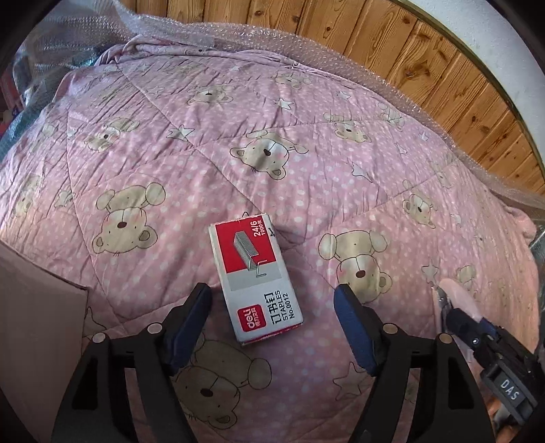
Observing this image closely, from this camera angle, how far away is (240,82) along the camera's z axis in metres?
0.234

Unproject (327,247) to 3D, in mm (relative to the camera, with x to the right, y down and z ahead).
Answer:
(39, 11, 146)

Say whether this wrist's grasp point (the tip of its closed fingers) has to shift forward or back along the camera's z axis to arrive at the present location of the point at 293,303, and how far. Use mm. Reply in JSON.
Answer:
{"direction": "back", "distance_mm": 22}

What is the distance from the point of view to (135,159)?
0.147 m

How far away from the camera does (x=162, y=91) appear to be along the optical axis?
7.89 inches

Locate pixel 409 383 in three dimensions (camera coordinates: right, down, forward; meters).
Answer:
(0.110, 0.123, 0.108)

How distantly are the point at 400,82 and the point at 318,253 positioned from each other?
375mm

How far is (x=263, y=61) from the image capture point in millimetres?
278

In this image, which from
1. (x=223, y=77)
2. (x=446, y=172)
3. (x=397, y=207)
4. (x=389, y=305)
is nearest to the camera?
(x=389, y=305)

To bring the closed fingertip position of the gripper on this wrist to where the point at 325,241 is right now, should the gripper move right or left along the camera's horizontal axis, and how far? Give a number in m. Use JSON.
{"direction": "right", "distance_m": 0.038}

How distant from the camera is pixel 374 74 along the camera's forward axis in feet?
0.876

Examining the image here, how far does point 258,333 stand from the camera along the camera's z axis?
0.099 meters

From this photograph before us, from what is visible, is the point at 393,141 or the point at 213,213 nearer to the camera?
the point at 213,213

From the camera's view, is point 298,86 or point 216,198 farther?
point 298,86

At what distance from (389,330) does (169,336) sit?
0.291 ft

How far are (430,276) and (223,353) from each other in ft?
0.613

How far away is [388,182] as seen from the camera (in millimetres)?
196

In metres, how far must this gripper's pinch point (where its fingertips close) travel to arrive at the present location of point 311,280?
0.026

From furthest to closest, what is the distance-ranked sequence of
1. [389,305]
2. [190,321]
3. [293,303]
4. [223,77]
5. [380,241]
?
[223,77], [380,241], [389,305], [293,303], [190,321]

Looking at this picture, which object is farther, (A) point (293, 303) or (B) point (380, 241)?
(B) point (380, 241)

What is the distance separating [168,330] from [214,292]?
0.160 ft

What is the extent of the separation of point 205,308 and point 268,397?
0.066 metres

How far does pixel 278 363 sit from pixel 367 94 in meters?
0.412

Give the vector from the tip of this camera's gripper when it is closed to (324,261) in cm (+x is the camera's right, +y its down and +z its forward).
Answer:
(3.6, -1.4, 1.0)

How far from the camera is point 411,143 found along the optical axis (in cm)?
26.1

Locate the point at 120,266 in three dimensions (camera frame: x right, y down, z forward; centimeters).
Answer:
(-10.0, 2.3, 11.0)

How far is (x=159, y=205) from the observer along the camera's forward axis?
134mm
